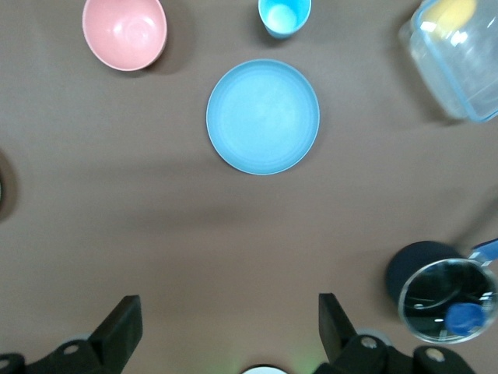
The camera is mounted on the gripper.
Taken left-right from the claw, the blue plate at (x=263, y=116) is located 3.7 centimeters right.
To line the gripper up with the blue plate in its own frame, it must move 14.5 centimeters up.
From the viewpoint of this photo, the blue plate is 55.1 centimeters away.
